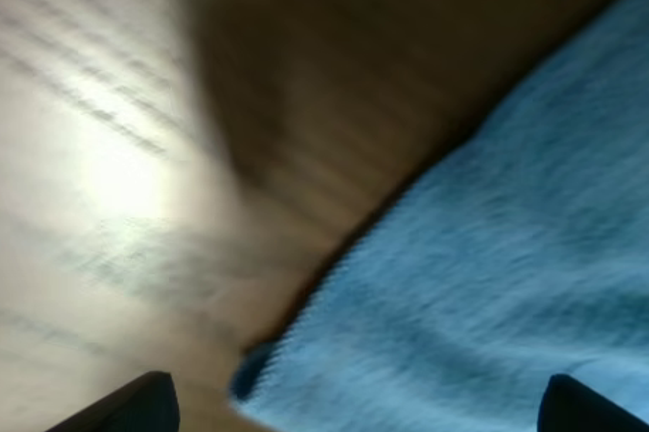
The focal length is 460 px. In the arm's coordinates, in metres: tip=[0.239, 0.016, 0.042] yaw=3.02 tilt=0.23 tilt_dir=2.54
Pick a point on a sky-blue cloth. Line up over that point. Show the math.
Sky-blue cloth: pixel (585, 253)
Where the gripper would land: (314, 244)
Error right in the picture ≈ 0.097 m
Error up in the picture ≈ -0.013 m
Picture right, in the arm's axes = (cos(yaw), sin(yaw)) = (cos(3.02), sin(3.02)) = (-0.993, 0.121)
Picture up, in the arm's axes = (-sin(yaw), cos(yaw)) = (-0.121, -0.993)
Move = error right * picture right + error up * picture up = 0.097 * (-0.993, 0.121) + (-0.013) * (-0.121, -0.993) = (-0.095, 0.025) m
New position = tip + move = (0.239, 0.016) + (-0.095, 0.025) = (0.144, 0.041) m
Distance to move = sqrt((-0.095)^2 + 0.025^2) = 0.098 m
Lined up before the move (within 0.02 m)? 0.098 >= 0.02, so no
